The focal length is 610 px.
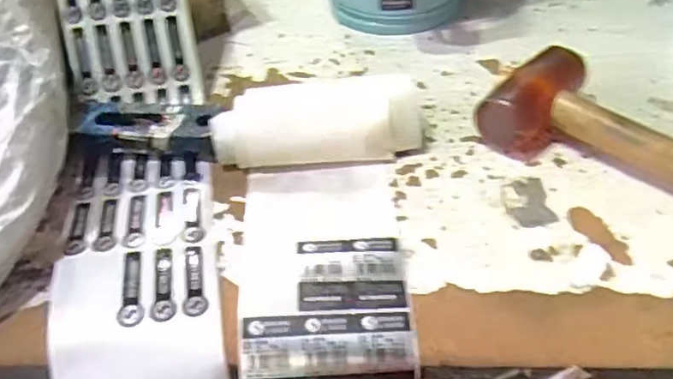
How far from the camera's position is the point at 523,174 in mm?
445

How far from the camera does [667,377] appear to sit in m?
0.354

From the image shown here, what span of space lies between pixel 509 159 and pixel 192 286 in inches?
9.69

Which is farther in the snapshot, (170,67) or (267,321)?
(170,67)

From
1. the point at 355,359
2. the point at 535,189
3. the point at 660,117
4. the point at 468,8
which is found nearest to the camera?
the point at 355,359

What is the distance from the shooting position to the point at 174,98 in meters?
0.519

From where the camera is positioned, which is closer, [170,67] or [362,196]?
[362,196]

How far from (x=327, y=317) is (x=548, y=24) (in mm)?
394

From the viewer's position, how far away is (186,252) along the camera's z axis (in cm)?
40.1

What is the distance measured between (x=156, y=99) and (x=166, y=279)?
0.193 m

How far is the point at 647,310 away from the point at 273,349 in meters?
0.220

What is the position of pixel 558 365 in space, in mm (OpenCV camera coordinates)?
(126, 100, 349)

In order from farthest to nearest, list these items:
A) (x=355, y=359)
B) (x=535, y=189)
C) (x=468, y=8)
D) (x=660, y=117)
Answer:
1. (x=468, y=8)
2. (x=660, y=117)
3. (x=535, y=189)
4. (x=355, y=359)

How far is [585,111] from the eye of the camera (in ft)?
1.432

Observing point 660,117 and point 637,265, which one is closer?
point 637,265

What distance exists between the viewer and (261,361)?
35.2cm

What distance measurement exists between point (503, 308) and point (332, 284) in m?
0.102

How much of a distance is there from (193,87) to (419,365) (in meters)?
0.307

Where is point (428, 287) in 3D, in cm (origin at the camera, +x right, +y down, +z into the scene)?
(5.6, 6.0, 37.5)

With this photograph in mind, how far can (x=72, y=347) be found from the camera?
0.352m

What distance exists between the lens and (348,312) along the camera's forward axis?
36.3 centimetres

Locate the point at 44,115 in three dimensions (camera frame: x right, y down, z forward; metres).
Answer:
(-0.187, -0.047, 0.389)

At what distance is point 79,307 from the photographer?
0.367m
